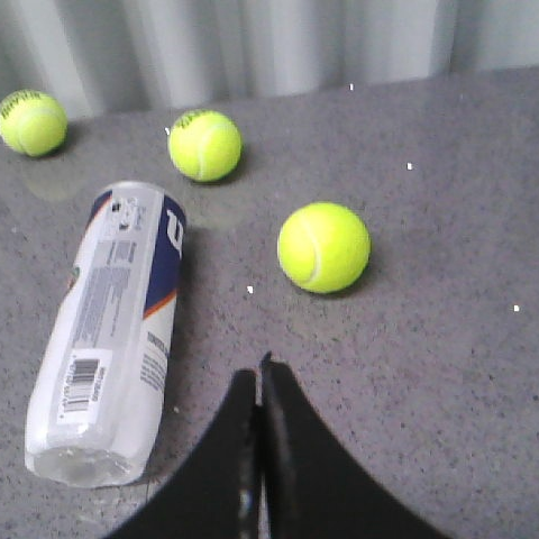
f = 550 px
**Question:** How wide does the hand have to open to take the tennis ball at column 325, row 240, in meters? Use a full sentence.
**Answer:** To fit around the tennis ball at column 325, row 240, the fingers should spread 0.066 meters.

**Question:** What's the distance from my viewpoint to the tennis ball at column 325, row 240, in meters? Use a full sentence.
**Answer:** Relative to the camera, the tennis ball at column 325, row 240 sits at a depth of 0.380 meters.

